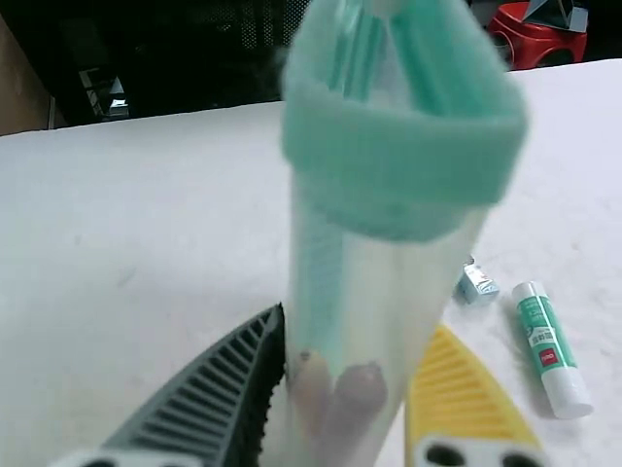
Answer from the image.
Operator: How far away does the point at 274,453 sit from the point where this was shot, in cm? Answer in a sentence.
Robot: The point at 274,453 appears at a camera distance of 21.8 cm.
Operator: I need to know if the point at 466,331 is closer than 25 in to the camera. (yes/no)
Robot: Yes
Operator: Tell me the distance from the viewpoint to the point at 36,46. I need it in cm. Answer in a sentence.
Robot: From the lens, the point at 36,46 is about 115.6 cm away.
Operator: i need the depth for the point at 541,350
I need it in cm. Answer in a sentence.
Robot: Along the camera's viewing axis, the point at 541,350 is 24.4 cm out.
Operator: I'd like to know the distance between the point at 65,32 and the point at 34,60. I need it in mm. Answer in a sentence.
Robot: distance from the point at 65,32 to the point at 34,60 is roughly 238 mm
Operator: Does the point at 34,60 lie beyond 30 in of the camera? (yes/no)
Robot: Yes
